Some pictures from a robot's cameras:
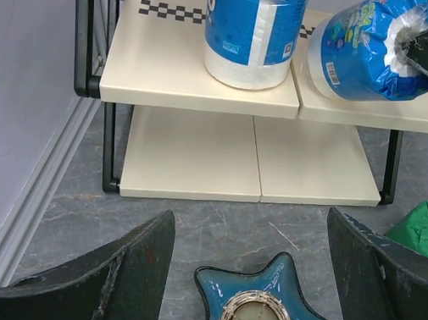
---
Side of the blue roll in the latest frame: right.
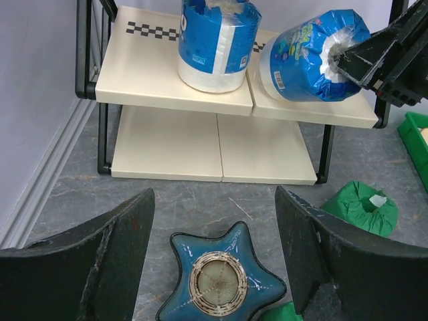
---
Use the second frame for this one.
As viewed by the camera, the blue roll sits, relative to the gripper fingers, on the right.
